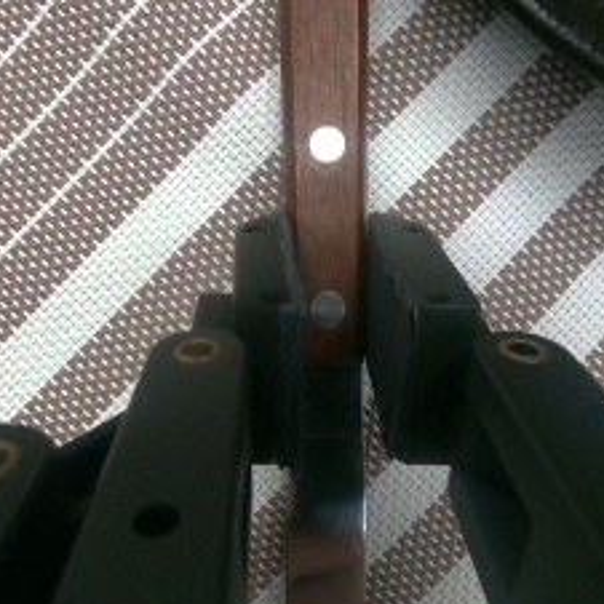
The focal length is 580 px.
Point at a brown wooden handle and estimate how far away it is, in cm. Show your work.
Pixel: (314, 52)
Edges: (289, 181), (362, 181)
Apparent span = 362 - 289 = 73 px
Physical span ≈ 1.2 cm
Depth = focal length * physical span / apparent span = 580 * 1.2 / 73 = 9.5 cm
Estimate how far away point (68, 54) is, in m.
0.106
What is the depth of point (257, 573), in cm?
10.7
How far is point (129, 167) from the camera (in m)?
0.106
